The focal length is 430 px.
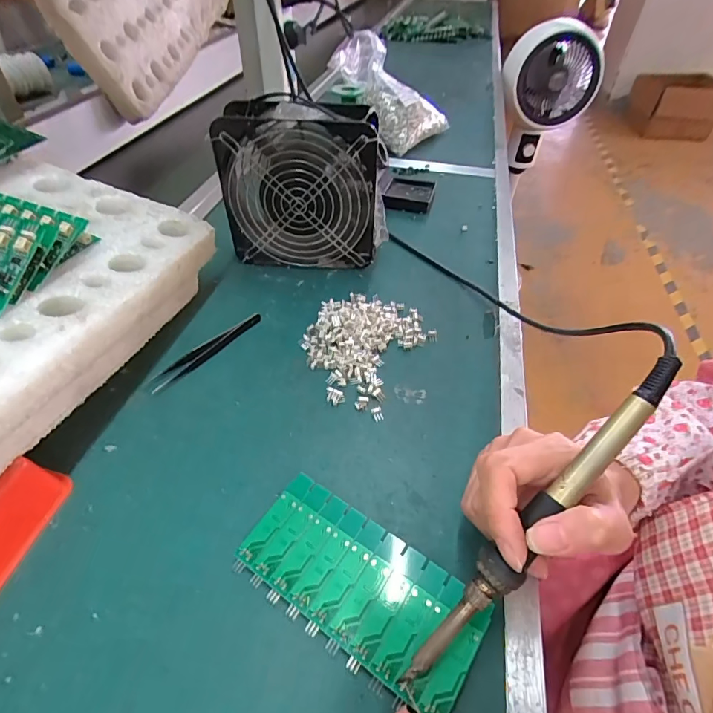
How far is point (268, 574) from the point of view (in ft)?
0.820

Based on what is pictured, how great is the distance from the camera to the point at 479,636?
0.226m

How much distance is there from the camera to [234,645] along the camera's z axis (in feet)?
0.765

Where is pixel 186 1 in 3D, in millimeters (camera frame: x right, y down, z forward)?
(-308, -644, 777)

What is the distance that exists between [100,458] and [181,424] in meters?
0.058

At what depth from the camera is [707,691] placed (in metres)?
0.218

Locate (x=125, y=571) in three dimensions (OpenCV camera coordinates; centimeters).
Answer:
(-13.8, 12.8, 25.5)

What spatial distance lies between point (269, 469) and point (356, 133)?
29.1 centimetres

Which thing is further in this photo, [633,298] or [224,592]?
[633,298]

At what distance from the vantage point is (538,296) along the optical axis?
1741mm

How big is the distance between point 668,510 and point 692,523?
20 millimetres

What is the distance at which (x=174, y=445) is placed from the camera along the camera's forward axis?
1.046ft

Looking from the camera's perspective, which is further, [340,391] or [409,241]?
[409,241]

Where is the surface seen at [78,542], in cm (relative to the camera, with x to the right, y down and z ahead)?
(-17.2, 11.5, 26.5)

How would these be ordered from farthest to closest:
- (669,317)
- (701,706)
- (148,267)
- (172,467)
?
(669,317)
(148,267)
(172,467)
(701,706)

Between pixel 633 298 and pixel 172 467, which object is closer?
pixel 172 467

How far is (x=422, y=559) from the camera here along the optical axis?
251 millimetres

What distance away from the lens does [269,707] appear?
0.709 feet

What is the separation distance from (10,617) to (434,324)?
1.206ft

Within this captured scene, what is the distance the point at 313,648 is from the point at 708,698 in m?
0.203

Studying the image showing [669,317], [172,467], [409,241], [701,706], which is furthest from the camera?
[669,317]

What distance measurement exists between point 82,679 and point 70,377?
0.549 feet

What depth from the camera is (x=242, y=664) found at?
8.98 inches
